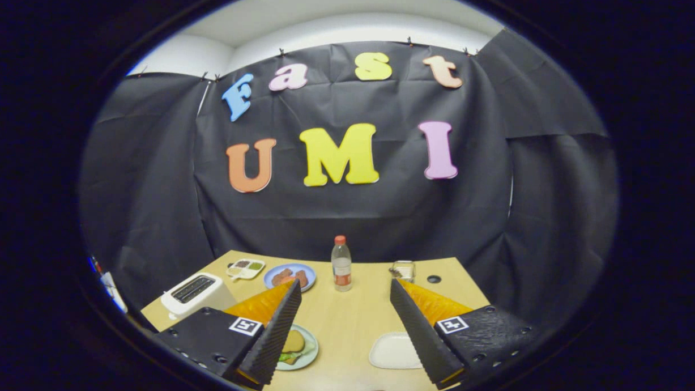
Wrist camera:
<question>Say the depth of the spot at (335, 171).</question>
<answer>85.8 cm</answer>
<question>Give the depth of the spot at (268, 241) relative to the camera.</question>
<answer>91.4 cm</answer>
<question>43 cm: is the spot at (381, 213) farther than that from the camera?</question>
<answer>yep</answer>
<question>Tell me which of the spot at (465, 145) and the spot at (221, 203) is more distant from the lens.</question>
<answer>the spot at (221, 203)</answer>
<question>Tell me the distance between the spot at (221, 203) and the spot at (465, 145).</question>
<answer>138.4 cm</answer>
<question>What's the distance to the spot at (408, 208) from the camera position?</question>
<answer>82.8 cm</answer>
